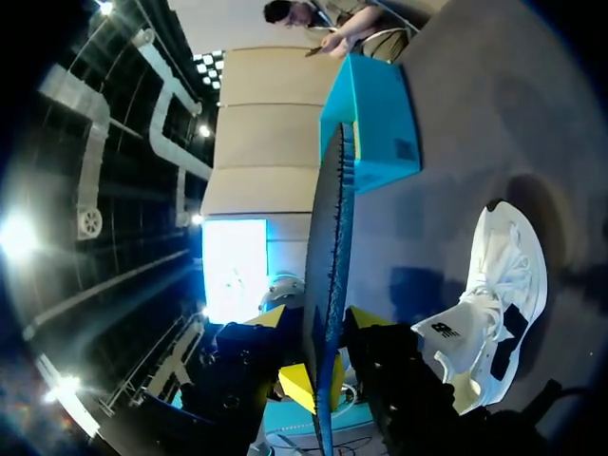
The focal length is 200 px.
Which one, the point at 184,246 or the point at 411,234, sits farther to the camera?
the point at 184,246

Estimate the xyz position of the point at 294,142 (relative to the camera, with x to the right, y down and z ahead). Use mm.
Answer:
(-270, -1058, 2128)

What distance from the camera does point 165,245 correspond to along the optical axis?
4273 millimetres

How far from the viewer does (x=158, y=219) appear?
155.76 inches

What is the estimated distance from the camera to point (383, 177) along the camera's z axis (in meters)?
0.432

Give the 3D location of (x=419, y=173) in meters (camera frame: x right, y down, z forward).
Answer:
(0.213, -0.126, 0.367)

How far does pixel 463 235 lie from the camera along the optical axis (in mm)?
261

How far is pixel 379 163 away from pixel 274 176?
1.904m

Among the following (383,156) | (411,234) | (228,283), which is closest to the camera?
(383,156)

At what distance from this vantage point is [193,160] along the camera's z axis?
4777mm

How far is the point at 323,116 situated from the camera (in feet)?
2.114

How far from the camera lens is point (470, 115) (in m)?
0.203

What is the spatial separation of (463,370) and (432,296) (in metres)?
0.265

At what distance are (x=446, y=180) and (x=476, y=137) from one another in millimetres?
103

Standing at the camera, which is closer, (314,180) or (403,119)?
(403,119)

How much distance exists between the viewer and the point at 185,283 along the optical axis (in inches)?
199.90

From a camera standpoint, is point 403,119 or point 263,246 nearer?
point 403,119

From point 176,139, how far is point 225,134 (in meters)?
3.784

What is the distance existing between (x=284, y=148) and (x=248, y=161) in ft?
1.438

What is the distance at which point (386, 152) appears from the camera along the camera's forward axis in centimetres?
34.0

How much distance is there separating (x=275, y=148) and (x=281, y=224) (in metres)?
0.921

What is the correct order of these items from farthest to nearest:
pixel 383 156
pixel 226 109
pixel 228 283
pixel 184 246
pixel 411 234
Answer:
pixel 184 246, pixel 226 109, pixel 228 283, pixel 411 234, pixel 383 156

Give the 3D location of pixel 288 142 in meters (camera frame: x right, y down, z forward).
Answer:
(-0.335, -1.044, 2.119)
